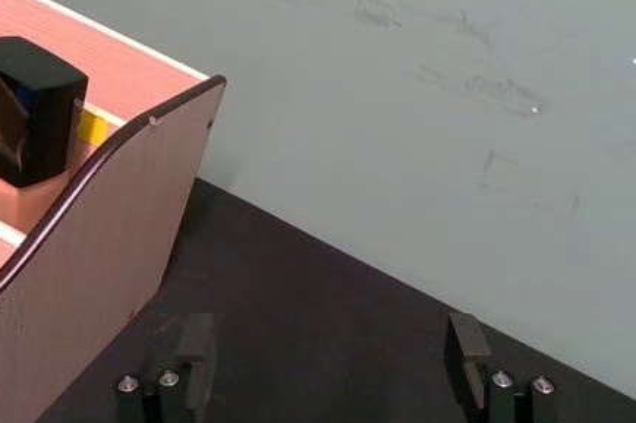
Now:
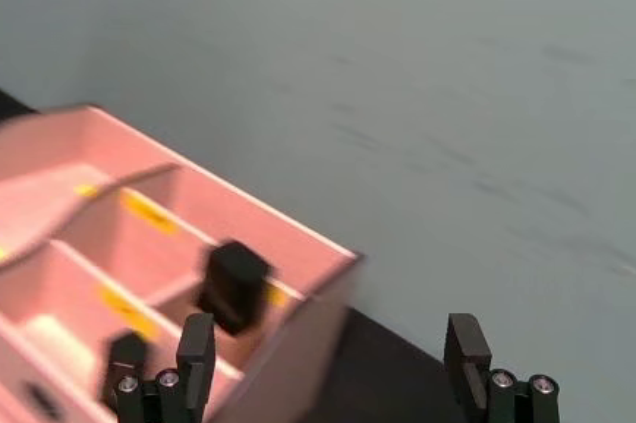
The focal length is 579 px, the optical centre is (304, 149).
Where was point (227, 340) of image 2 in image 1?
[4, 192]
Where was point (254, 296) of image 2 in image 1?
[48, 115]
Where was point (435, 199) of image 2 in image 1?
[311, 37]
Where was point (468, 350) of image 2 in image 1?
on the gripper
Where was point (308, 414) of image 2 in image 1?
[148, 308]
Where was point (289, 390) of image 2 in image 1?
[117, 270]
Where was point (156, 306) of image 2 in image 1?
out of view
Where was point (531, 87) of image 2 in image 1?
out of view
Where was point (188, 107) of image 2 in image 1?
out of view
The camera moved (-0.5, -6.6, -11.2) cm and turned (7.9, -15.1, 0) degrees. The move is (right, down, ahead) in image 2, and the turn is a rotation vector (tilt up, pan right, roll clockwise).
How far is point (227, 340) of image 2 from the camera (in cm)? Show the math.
Same point in image 1: (4, 192)
Lens distortion: small
Corrected for the turn = (4, 192) rotated by (-7.9, 15.1, 0) degrees = (174, 266)
Shift in y = 266 - 340 = -74 px
Pixels from centre = 266 - 149 = 117 px
Depth = (focal length * move down - pixels from centre * move ahead) / shift = (579 * (-6.6) - 117 * (-11.2)) / (-74) = (-3821.4 - (-1310.4)) / (-74) = -2511 / (-74) = 33.9 cm
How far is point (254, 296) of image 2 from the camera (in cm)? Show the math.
Same point in image 1: (48, 115)
Lens distortion: small
Corrected for the turn = (48, 115) rotated by (-7.9, 15.1, 0) degrees = (215, 195)
Shift in y = 195 - 296 = -101 px
Pixels from centre = 195 - 149 = 46 px
Depth = (focal length * move down - pixels from centre * move ahead) / shift = (579 * (-6.6) - 46 * (-11.2)) / (-101) = (-3821.4 - (-515.2)) / (-101) = -3306.2 / (-101) = 32.7 cm
